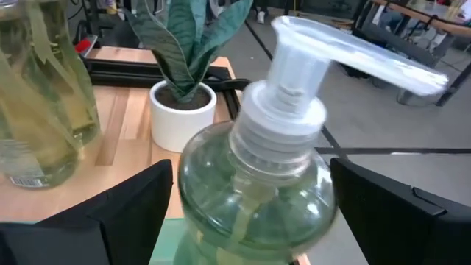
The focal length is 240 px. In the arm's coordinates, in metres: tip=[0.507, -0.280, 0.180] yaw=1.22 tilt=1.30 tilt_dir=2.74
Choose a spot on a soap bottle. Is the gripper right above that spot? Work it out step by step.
Soap bottle: pixel (255, 185)
Going straight down, the gripper lands: below the image
Gap right in the image ≈ -0.005 m
Gap up in the image ≈ -0.020 m (measured parallel to the ground, though from here the point appears above the landing spot)
Image right, in the arm's axes = (cos(yaw), sin(yaw)) = (cos(1.22), sin(1.22)) = (0.344, 0.939)
Image up, in the arm's axes = (-sin(yaw), cos(yaw)) = (-0.939, 0.344)
Move = gap right · image right + gap up · image up = -0.005 · (0.344, 0.939) + (-0.020) · (-0.939, 0.344) = (0.017, -0.012) m
Goal = tip + move = (0.507, -0.280) + (0.017, -0.012) = (0.524, -0.292) m
Distance to move = √(0.017² + (-0.012)²) = 0.021 m
Lined up (within 0.02 m)? 0.021 ≥ 0.02, so no
